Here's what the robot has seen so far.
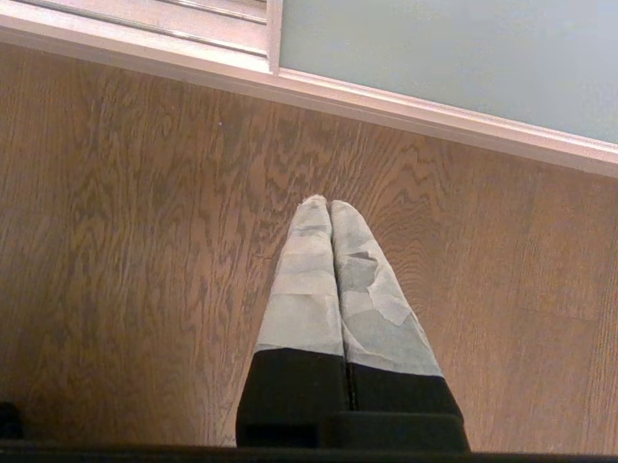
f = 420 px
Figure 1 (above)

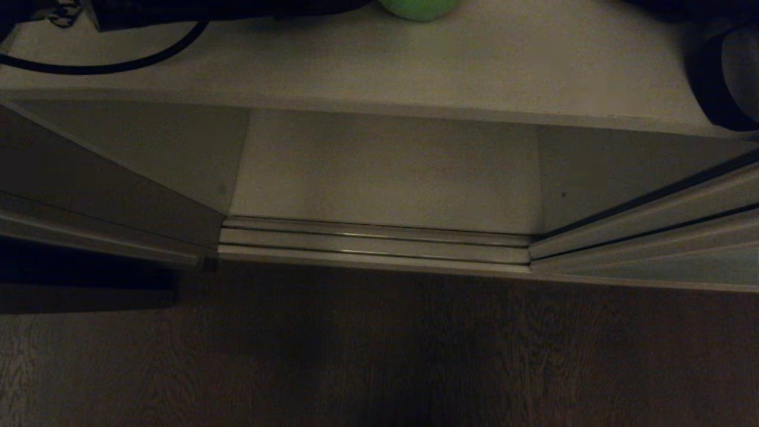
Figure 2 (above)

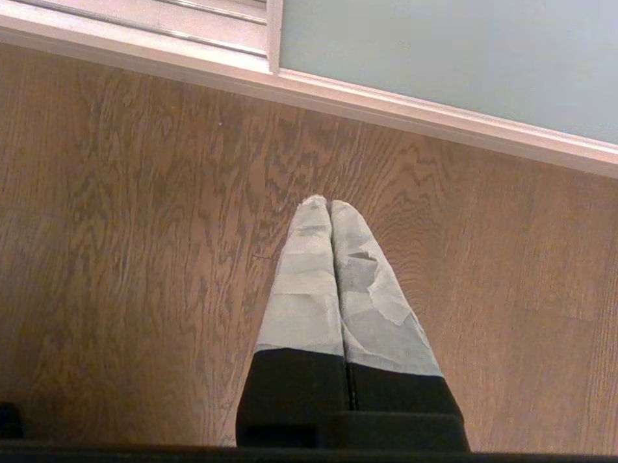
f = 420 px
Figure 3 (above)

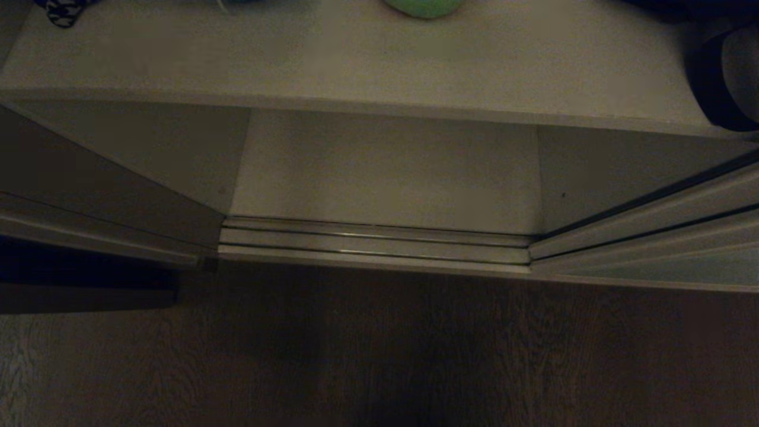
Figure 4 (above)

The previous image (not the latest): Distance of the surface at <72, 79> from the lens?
Approximately 0.586 metres.
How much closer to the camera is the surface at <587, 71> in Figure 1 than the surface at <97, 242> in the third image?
0.192 metres.
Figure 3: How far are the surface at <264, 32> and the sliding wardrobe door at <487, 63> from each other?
Approximately 0.282 metres.
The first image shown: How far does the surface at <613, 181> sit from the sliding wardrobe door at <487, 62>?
Approximately 0.430 metres.
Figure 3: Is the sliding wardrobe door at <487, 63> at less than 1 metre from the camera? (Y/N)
Y.
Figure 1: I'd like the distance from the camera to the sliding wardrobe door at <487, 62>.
Approximately 0.414 metres.
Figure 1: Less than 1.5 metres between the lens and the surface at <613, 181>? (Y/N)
Y.
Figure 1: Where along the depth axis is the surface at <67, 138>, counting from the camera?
Approximately 0.585 metres.
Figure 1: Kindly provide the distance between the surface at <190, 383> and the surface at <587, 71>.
Approximately 0.610 metres.
